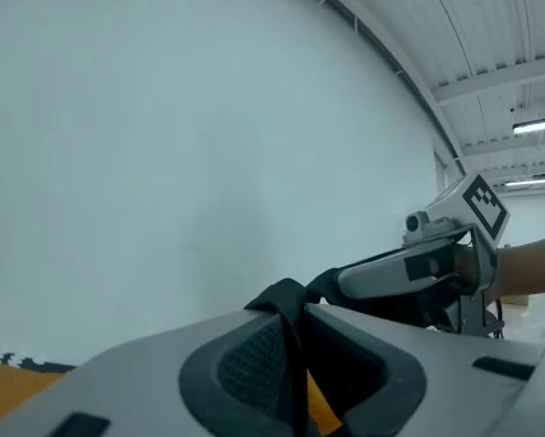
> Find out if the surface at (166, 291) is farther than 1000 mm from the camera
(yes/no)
No
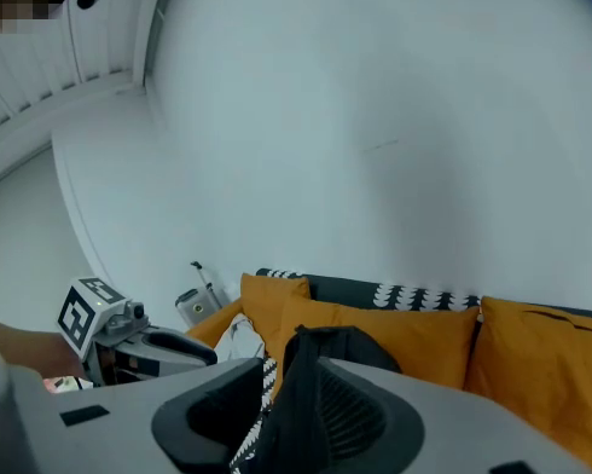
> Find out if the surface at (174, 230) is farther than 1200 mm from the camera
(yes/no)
Yes
